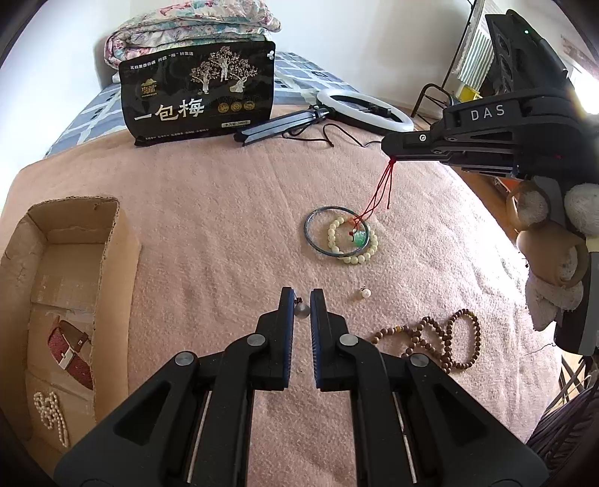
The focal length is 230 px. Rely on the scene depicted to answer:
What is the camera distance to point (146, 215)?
217 mm

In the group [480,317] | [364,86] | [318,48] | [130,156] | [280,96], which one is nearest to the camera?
[480,317]

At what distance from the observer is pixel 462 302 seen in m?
0.220

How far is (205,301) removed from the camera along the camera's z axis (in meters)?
0.178

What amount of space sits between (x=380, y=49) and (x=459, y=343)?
1.917 metres

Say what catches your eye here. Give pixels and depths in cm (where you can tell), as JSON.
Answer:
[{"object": "green pendant", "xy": [359, 237], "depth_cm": 25.0}, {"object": "grey bead", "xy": [301, 310]}, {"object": "red cord", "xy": [380, 187]}, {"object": "box", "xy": [75, 240]}, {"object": "window", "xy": [587, 87]}]

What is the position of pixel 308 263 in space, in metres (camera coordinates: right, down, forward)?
(0.008, 0.025, 0.220)

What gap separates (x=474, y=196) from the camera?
1.246 feet

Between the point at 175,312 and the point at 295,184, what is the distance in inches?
7.96

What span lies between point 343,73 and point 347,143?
1.468 m

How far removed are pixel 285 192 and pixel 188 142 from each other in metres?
0.187

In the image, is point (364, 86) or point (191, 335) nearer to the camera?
point (191, 335)

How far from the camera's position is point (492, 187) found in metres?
1.217

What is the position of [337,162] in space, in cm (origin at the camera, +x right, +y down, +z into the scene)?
(5.6, -11.2, 33.6)

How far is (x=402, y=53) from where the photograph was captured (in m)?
1.287

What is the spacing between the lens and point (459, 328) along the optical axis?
19.7cm

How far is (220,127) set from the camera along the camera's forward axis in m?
0.321

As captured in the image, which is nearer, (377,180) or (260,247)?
(260,247)
